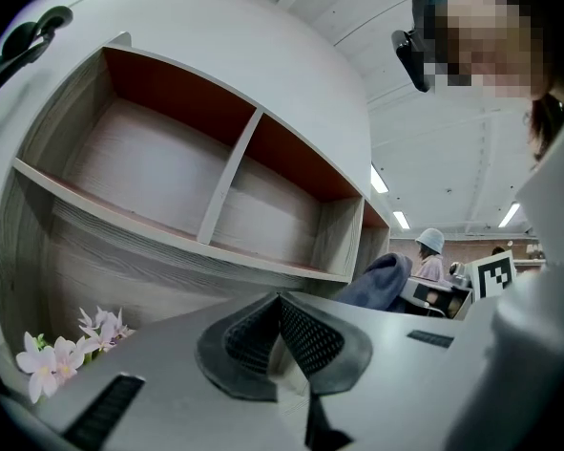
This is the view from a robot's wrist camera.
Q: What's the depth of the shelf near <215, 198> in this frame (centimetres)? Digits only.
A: 15
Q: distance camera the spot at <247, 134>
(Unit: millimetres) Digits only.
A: 169
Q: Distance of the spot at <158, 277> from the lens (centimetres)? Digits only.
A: 20
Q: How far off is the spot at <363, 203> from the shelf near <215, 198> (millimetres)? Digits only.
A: 343
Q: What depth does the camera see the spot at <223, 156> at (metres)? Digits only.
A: 0.28
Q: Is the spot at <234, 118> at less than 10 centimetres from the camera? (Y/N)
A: N
